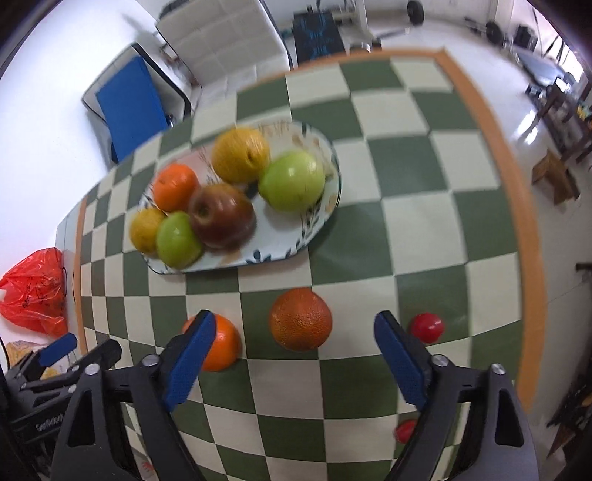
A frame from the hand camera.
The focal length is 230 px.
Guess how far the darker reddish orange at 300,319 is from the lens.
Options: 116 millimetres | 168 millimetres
168 millimetres
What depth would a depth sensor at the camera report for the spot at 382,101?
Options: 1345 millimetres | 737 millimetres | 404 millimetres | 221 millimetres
221 millimetres
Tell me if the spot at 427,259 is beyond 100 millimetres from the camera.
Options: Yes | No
Yes
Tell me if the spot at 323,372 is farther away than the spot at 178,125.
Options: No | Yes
No
